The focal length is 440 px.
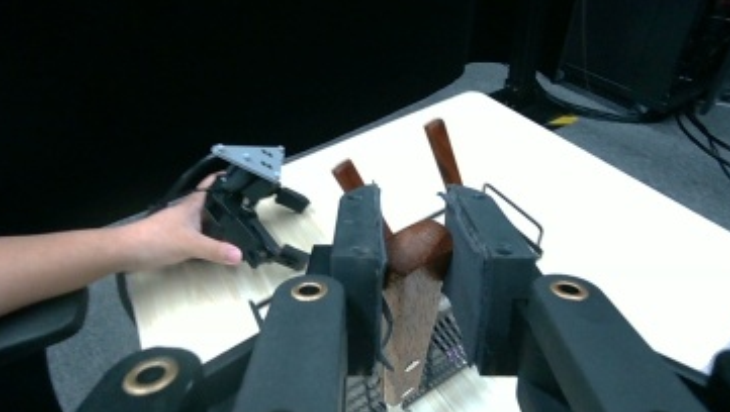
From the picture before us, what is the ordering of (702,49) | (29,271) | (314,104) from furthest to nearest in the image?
(702,49) > (314,104) > (29,271)

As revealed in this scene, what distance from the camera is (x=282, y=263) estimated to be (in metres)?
0.479

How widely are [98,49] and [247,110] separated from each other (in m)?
0.374

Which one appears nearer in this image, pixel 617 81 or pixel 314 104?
pixel 314 104

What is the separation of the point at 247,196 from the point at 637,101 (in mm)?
1671

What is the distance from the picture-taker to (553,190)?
556 millimetres

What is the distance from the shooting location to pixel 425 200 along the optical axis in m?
0.565

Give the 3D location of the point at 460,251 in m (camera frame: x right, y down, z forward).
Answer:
(0.020, 0.010, 0.093)

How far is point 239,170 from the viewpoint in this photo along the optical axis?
442 millimetres

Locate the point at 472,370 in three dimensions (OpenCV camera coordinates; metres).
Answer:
(0.096, 0.148, 0.396)

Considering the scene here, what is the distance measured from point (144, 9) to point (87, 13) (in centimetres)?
10.1

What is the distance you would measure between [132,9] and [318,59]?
19.28 inches

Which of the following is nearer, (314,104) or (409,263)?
(409,263)

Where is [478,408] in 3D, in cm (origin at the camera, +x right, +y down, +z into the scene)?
(9.6, 17.1, 37.2)

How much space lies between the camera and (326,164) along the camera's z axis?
646 millimetres

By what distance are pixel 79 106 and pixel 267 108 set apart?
44.3 cm

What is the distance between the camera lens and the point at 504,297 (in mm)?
78

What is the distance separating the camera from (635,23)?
1.475 metres

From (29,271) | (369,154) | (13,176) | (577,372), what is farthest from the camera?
(13,176)

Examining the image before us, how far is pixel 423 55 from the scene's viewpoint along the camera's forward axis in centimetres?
146.5

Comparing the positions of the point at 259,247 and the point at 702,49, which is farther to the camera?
the point at 702,49

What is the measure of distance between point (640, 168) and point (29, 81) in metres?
1.713

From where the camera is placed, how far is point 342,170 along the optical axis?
311mm
